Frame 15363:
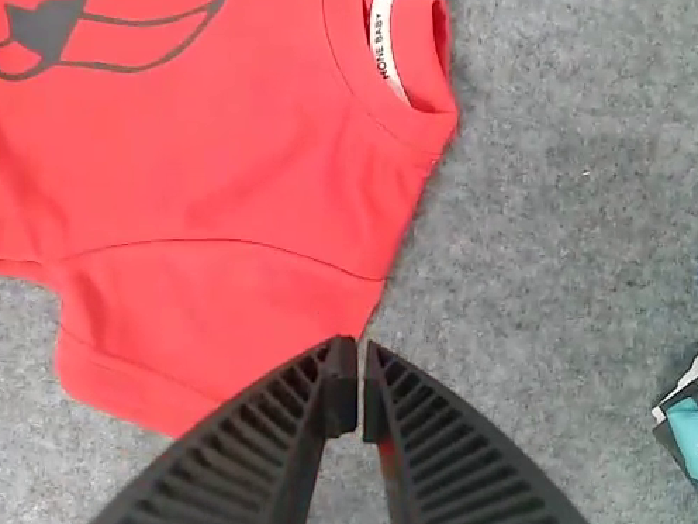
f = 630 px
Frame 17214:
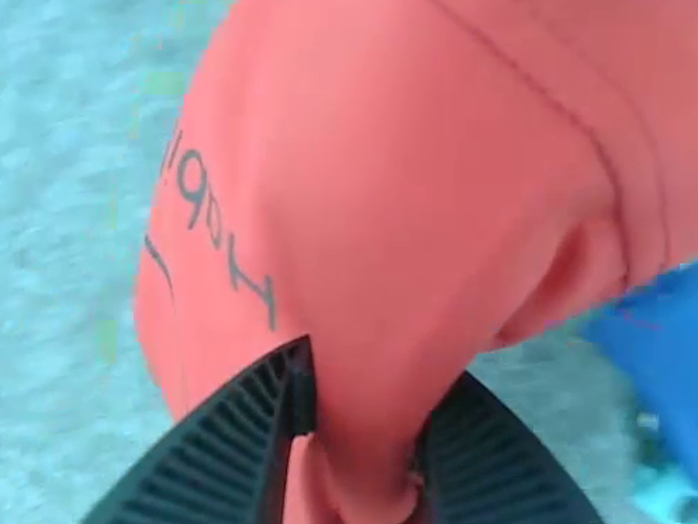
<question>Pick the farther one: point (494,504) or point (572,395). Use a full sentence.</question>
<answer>Of the two, point (494,504) and point (572,395), the farther is point (572,395).</answer>
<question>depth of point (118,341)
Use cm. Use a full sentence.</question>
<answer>The distance from the camera to point (118,341) is 27.7 cm.</answer>
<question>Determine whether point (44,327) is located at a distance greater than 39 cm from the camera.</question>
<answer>Nope</answer>
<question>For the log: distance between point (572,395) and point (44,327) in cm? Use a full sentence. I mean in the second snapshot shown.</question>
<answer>Going straight from point (572,395) to point (44,327) covers 22.2 cm.</answer>
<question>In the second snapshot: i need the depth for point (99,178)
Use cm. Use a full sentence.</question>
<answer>The distance between the camera and point (99,178) comes out to 27.2 cm.</answer>
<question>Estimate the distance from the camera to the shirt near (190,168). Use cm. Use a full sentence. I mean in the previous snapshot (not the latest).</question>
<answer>The z-distance from the camera to the shirt near (190,168) is 26.4 cm.</answer>
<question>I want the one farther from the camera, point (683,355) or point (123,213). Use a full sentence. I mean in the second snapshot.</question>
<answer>Of the two, point (683,355) and point (123,213), the farther is point (123,213).</answer>
